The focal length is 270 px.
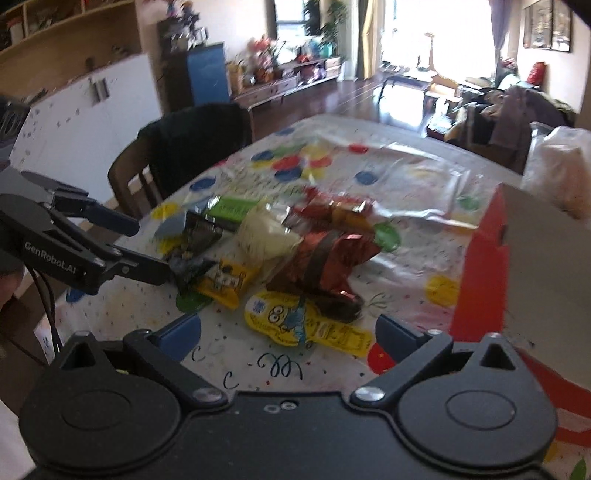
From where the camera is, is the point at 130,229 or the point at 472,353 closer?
the point at 472,353

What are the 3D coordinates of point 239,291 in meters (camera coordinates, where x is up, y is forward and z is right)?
(-0.039, 0.265, -0.049)

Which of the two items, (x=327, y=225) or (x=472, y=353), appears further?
(x=327, y=225)

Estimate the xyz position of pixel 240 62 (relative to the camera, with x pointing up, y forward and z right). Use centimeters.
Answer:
(208.0, 246.3, -54.2)

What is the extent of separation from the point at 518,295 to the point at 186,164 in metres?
0.75

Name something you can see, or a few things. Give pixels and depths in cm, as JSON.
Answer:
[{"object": "red box", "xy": [480, 266], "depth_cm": 21.8}, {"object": "yellow Minion pouch", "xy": [296, 321], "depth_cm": 24.9}]

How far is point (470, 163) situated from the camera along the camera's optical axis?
0.47 meters

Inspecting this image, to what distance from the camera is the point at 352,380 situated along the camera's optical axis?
0.702ft

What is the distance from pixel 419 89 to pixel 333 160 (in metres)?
3.55

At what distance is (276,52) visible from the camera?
277.6cm

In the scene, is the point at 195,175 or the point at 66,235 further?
the point at 195,175

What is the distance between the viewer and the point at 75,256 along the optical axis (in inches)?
4.32

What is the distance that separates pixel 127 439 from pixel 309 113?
328.3 cm

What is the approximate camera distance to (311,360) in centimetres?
22.9

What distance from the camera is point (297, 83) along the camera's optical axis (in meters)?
2.99

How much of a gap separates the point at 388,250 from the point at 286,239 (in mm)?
129

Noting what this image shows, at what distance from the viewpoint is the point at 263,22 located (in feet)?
8.09

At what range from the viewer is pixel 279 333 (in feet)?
0.79
